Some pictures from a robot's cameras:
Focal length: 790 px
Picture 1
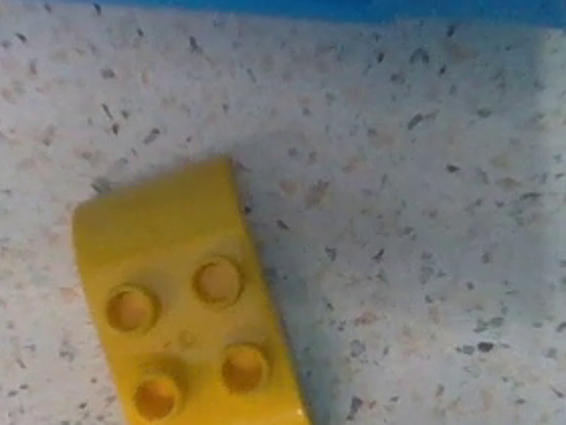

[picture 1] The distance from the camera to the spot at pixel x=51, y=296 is 16.0 centimetres.
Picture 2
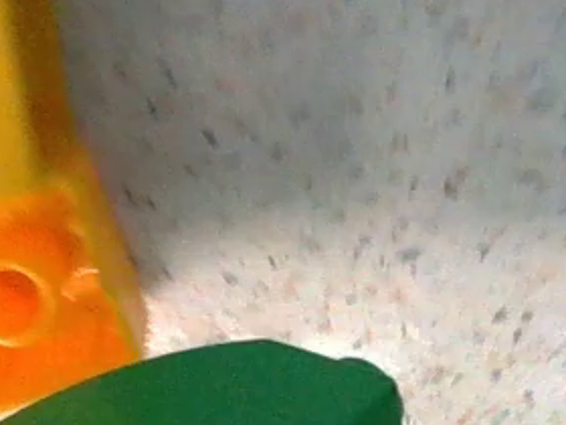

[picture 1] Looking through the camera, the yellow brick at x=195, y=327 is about 13.9 centimetres away.
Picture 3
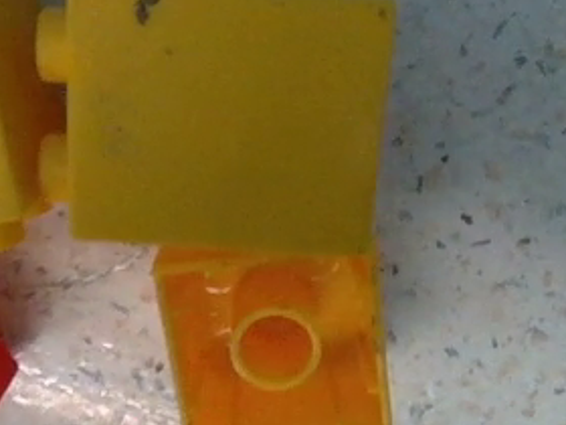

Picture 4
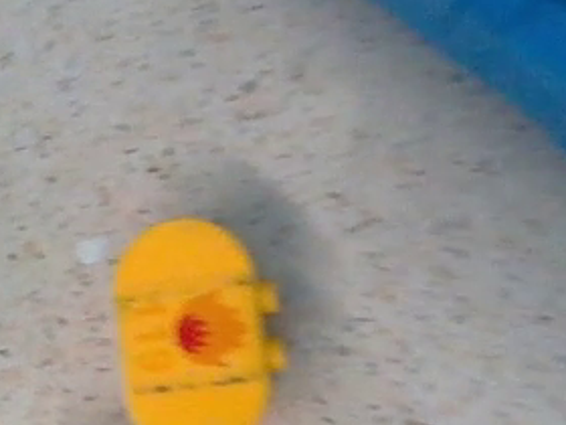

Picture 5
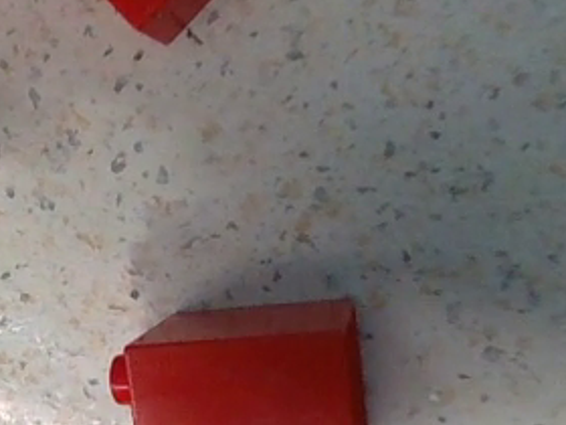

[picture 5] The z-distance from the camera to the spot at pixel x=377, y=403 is 16.0 centimetres.
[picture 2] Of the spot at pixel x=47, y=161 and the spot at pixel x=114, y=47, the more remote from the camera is the spot at pixel x=114, y=47.
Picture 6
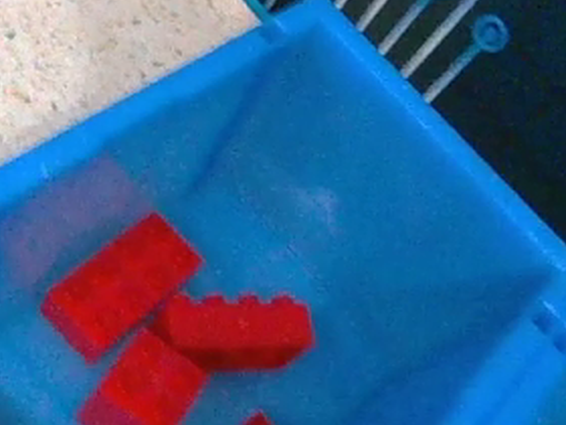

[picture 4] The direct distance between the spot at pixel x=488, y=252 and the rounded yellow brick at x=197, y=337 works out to 9.3 centimetres.
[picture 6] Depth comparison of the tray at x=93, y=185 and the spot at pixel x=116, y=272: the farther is the spot at pixel x=116, y=272.
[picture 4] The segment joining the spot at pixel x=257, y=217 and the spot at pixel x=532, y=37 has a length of 9.3 centimetres.
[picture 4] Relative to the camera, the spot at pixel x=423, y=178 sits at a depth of 24.5 centimetres.
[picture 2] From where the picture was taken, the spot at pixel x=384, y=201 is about 13.3 centimetres away.
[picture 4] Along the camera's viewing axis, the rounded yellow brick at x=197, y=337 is 20.7 centimetres out.
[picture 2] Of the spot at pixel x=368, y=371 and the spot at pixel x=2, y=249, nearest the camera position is the spot at pixel x=368, y=371.
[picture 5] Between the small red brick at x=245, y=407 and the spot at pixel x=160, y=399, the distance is 1.5 centimetres.
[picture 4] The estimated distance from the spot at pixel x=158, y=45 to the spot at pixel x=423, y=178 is 9.2 centimetres.
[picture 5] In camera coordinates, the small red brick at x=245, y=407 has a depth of 13.2 centimetres.
